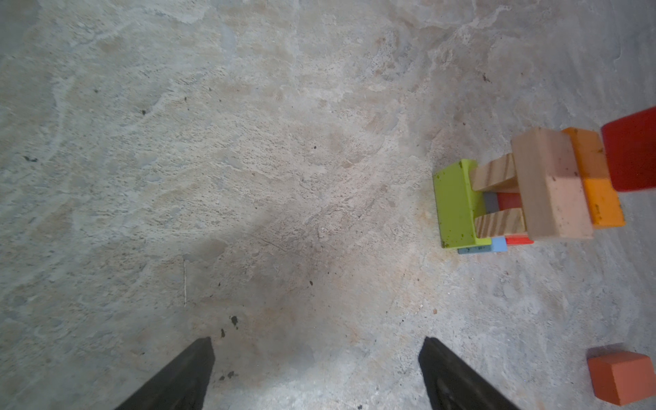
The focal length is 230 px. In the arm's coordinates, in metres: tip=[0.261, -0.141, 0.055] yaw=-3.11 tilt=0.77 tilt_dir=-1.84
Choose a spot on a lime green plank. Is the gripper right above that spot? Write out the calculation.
Lime green plank: pixel (456, 206)
Going straight down, the gripper lands at: (290, 328)
Gap right in the image ~ 0.122 m
Gap up in the image ~ 0.078 m
Image right, in the arm's axes = (cos(yaw), sin(yaw)) = (cos(-3.11), sin(-3.11)) = (-1.000, -0.032)
Image up, in the arm's axes = (-sin(yaw), cos(yaw)) = (0.032, -1.000)
Move = gap right * image right + gap up * image up = 0.122 * (-1.000, -0.032) + 0.078 * (0.032, -1.000) = (-0.120, -0.082) m
Target = tip + move = (0.261, -0.141) + (-0.120, -0.082) = (0.141, -0.223) m
Distance to move = sqrt((-0.120)**2 + (-0.082)**2) = 0.145 m
Lined up (within 0.02 m)? 0.145 >= 0.02, so no
